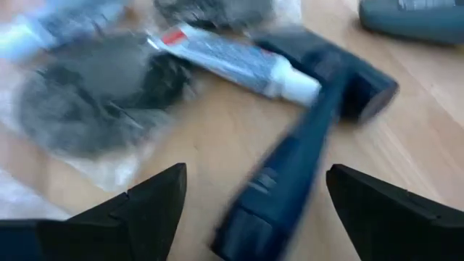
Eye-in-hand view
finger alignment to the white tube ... Left: 1.1 centimeters; up: 4.6 centimeters
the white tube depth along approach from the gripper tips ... 4.7 centimeters
